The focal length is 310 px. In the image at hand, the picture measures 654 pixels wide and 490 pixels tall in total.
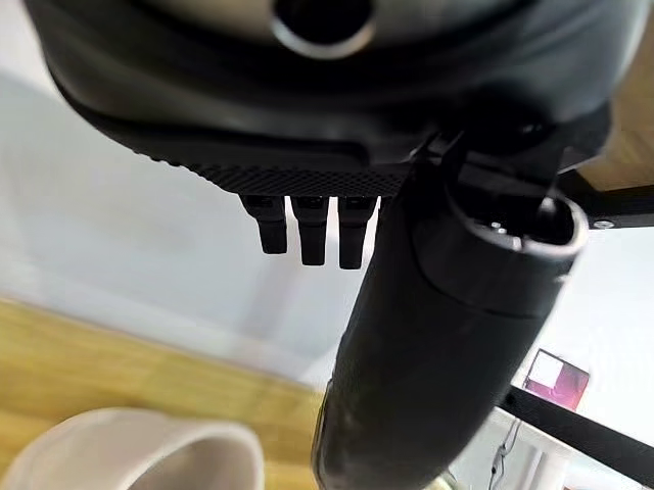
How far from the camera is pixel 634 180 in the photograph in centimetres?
24.4

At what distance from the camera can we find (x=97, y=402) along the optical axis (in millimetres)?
254

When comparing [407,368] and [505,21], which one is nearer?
[505,21]

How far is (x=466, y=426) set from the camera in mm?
74

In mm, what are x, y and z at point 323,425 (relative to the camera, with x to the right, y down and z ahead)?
(-6, 53, 99)

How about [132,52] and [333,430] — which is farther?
[333,430]

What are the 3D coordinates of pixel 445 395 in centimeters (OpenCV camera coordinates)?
(2.3, 3.1, 7.0)

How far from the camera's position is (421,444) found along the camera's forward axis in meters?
0.080

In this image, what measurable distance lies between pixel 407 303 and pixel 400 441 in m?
0.043

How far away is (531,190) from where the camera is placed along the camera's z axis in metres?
0.056

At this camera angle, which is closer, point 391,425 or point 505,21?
point 505,21

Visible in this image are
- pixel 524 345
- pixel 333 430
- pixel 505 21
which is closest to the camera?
pixel 505 21

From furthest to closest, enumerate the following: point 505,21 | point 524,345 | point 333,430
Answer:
point 333,430
point 524,345
point 505,21

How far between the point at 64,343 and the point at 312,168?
0.308 meters

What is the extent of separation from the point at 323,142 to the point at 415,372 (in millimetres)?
51

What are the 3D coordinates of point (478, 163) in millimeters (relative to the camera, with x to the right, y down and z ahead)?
(23, -15, 52)

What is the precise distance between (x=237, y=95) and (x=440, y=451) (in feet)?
0.299

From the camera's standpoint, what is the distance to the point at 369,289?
7.0cm

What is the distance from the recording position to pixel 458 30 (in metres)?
0.041

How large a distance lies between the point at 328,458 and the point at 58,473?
205 millimetres

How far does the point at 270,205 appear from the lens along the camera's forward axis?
12.9cm

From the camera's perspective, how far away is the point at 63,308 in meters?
0.265

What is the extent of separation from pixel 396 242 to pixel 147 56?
0.049 m
